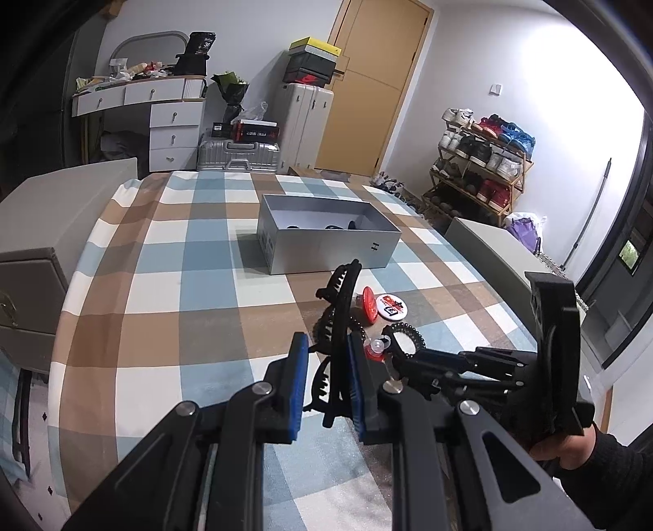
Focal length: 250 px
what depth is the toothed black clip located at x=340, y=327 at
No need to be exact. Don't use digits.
Twelve centimetres

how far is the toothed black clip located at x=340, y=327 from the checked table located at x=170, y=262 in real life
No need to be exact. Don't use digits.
Twenty-five centimetres

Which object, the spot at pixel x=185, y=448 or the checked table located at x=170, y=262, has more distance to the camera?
The checked table located at x=170, y=262

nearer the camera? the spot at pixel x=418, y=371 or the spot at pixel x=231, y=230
The spot at pixel x=418, y=371

